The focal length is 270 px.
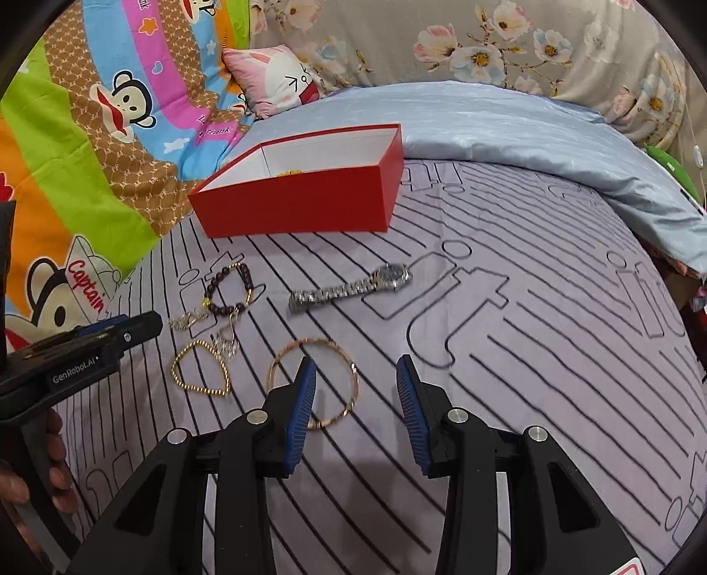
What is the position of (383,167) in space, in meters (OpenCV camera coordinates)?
(0.025, -0.110, 0.215)

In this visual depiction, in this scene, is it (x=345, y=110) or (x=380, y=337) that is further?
(x=345, y=110)

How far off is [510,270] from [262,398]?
8.00 inches

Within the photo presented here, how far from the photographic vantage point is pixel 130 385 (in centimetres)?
17.1

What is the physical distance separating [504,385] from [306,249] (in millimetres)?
197

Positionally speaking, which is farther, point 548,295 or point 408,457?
point 548,295

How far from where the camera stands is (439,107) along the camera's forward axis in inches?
21.45

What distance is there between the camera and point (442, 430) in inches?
2.90

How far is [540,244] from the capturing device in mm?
207

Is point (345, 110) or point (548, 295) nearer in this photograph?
point (548, 295)

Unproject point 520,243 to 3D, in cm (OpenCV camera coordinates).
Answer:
(14.9, -4.8, 21.1)

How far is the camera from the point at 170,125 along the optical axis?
0.452 m

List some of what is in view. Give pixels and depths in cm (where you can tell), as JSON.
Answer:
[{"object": "red box", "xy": [300, 208], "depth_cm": 24.8}, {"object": "dark bead bracelet", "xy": [229, 287]}, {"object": "gold bangle", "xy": [313, 380]}, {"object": "silver watch", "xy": [348, 287], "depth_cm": 20.3}, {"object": "gold bead necklace", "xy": [201, 369]}, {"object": "light blue quilt", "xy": [508, 128], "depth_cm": 38.9}]

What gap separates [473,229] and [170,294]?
12.25 inches

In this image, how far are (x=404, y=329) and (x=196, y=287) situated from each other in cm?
20.3

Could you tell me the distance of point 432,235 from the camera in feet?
0.773

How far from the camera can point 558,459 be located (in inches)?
1.99

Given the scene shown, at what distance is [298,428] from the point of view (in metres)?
0.081
